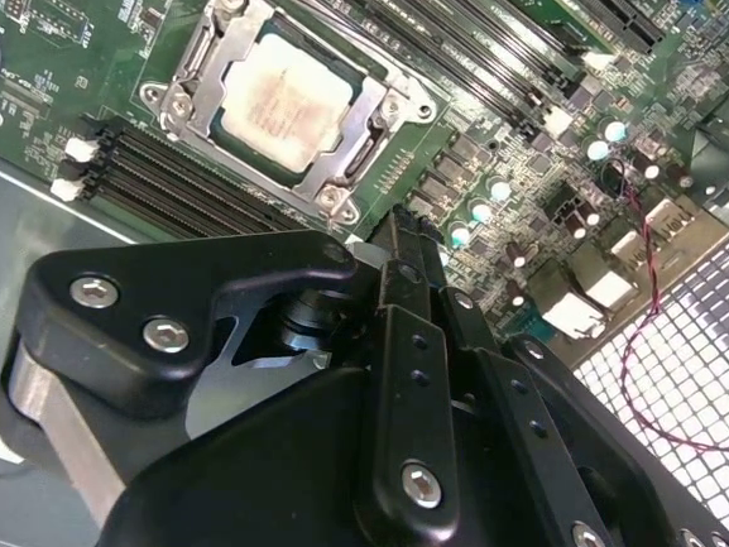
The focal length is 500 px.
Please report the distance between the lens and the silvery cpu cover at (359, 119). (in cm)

about 19.4 cm

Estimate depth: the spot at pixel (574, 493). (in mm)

about 72 mm

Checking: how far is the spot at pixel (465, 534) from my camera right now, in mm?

about 67 mm

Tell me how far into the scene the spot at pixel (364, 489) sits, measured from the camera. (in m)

about 0.062 m

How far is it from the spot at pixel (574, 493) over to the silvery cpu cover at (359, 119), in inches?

about 6.2 in

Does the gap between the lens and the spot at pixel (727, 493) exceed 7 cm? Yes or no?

yes

